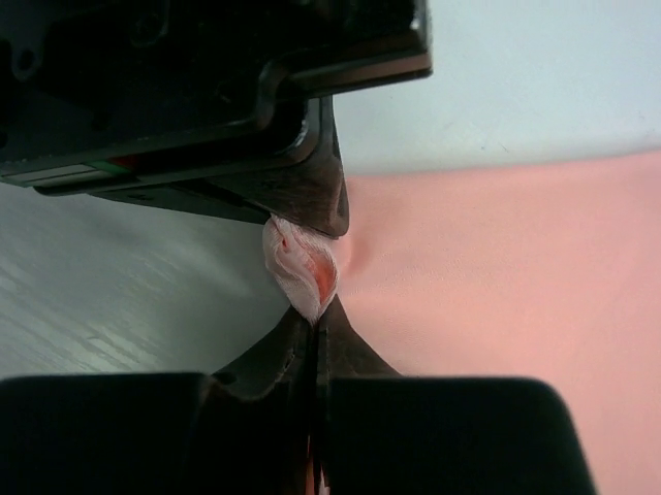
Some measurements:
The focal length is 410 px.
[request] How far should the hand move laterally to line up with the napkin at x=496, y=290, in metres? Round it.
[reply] right 0.07
